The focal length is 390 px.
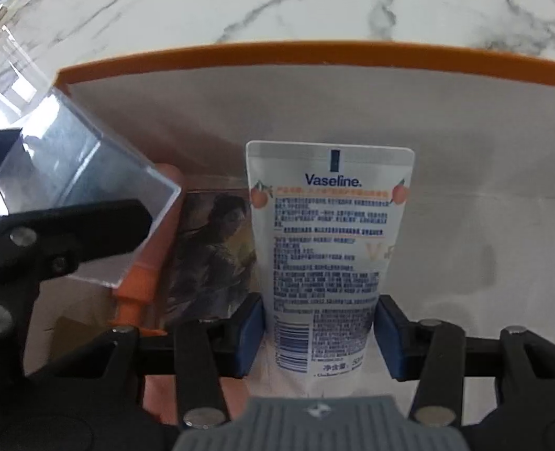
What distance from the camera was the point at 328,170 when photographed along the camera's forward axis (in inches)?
4.81

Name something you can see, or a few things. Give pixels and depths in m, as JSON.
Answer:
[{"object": "white Vaseline tube", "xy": [327, 246], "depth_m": 0.129}]

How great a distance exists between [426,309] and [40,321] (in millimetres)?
205

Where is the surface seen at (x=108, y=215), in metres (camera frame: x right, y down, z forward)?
(-0.048, -0.002, 0.105)

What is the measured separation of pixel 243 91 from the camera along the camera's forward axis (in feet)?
0.554

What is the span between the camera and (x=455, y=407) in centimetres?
5.6

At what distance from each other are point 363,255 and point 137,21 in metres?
0.375

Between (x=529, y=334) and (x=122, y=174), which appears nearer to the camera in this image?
(x=529, y=334)

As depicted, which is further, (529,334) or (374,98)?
(374,98)

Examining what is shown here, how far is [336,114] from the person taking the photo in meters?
0.174

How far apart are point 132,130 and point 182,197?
4.9 cm

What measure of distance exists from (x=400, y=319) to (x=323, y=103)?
10.0 cm

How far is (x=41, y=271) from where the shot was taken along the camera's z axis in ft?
0.274

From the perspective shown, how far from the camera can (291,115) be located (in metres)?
0.180

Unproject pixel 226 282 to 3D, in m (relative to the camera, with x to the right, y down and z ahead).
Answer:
(-0.027, 0.030, 0.206)

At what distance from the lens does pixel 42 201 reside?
103mm

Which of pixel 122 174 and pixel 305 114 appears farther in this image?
pixel 305 114

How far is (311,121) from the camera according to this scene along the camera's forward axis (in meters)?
0.182
